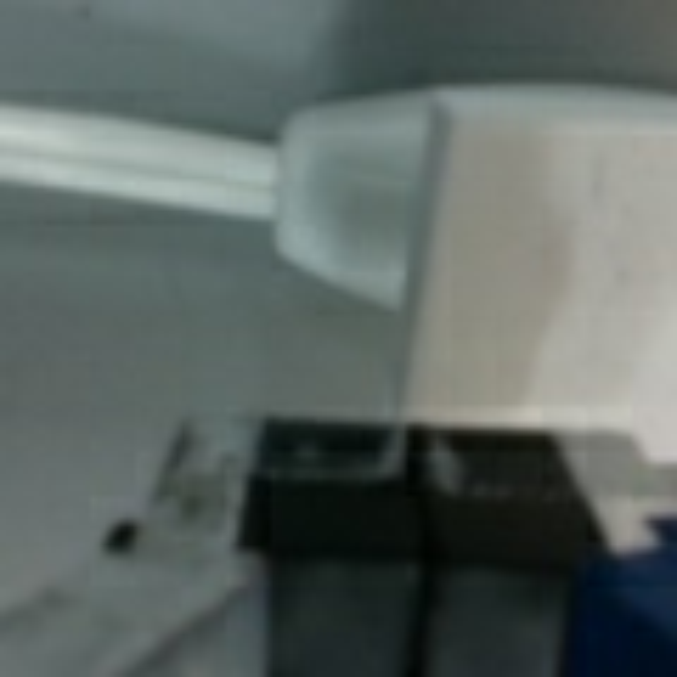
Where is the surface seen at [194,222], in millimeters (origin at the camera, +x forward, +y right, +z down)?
(92, -18, -15)

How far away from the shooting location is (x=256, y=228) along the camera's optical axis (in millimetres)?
92

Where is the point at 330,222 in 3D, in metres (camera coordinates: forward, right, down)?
(0.075, -0.003, -0.013)

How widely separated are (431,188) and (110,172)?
33mm

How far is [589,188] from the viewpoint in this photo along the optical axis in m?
0.062

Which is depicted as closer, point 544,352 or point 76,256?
point 544,352

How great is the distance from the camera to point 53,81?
82 mm

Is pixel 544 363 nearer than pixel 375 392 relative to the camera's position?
Yes

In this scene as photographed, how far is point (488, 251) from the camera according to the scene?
63 mm

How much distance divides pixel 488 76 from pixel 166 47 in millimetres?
31

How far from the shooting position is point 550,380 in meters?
0.069

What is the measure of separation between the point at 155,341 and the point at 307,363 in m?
0.017

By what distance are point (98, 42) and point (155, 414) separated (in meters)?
0.041

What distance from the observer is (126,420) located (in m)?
0.102

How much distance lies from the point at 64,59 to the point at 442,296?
45 millimetres

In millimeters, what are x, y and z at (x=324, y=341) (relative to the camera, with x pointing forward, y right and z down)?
(98, -5, -3)

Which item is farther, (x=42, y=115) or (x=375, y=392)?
(x=375, y=392)

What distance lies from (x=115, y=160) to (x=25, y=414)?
38 mm

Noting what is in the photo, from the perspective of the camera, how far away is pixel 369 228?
0.071 metres

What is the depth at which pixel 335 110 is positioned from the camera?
7.6 cm

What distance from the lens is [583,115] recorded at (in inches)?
2.39
